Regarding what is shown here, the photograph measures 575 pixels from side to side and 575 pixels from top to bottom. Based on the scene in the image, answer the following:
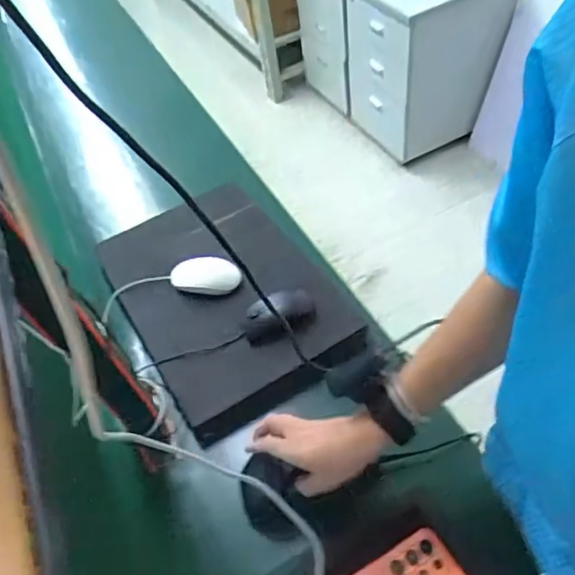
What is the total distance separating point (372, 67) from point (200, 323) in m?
1.785

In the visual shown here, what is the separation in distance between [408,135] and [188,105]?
1125 mm

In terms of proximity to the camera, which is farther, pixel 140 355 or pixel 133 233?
pixel 133 233

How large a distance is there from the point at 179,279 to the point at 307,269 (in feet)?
0.657

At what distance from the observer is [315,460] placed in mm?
553

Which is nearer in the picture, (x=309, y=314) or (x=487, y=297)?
(x=487, y=297)

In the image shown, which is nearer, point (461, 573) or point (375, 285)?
point (461, 573)

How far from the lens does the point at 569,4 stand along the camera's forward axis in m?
0.280

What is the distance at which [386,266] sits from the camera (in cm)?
172.2

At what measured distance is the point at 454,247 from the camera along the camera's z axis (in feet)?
5.767

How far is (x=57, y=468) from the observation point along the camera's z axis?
25.28 inches

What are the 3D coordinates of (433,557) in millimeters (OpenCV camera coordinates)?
(161, 298, 575)

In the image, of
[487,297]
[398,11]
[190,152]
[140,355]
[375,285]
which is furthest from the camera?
[398,11]

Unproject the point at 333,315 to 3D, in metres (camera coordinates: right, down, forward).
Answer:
(0.068, 0.042, 0.795)

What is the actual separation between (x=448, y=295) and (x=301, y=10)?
1.193 meters

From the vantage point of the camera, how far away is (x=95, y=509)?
656 millimetres

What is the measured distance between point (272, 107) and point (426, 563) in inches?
82.85

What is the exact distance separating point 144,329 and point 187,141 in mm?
560

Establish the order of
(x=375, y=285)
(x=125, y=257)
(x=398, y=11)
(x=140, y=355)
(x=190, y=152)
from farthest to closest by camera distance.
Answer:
(x=398, y=11) → (x=375, y=285) → (x=190, y=152) → (x=125, y=257) → (x=140, y=355)

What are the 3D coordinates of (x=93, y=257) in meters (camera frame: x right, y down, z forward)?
(-0.331, -0.052, 0.910)

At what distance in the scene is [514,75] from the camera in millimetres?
1967

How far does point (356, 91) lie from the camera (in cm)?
231.2

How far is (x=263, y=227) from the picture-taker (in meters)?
0.977
